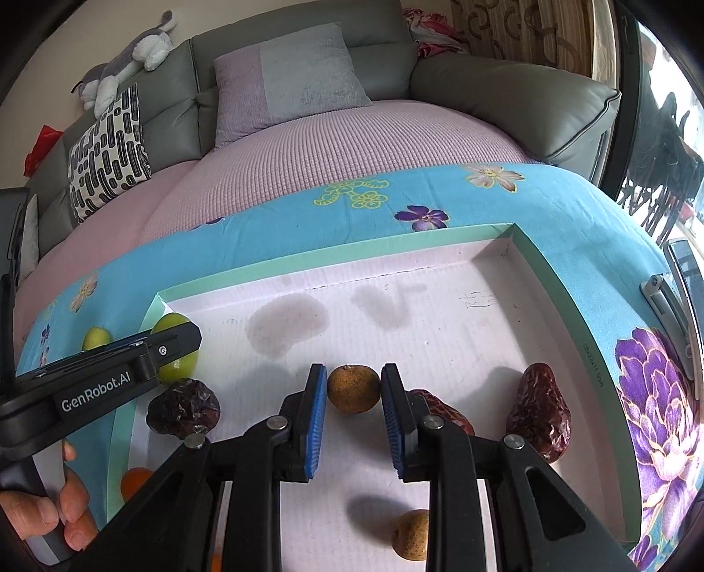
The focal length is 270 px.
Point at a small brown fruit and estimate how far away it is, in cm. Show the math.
Location: (353, 386)
Endpoints: (353, 364), (353, 413)
Size in the image = 413 - 364 = 49 px
Actual size ~ 2.3 cm
Distance from the camera = focal length * actual size / size in the image = 270 * 2.3 / 49 = 12.7 cm
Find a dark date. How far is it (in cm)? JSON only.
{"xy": [189, 408], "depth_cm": 11.6}
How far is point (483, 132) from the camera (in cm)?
35.8
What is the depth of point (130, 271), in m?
0.263
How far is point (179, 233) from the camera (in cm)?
29.0
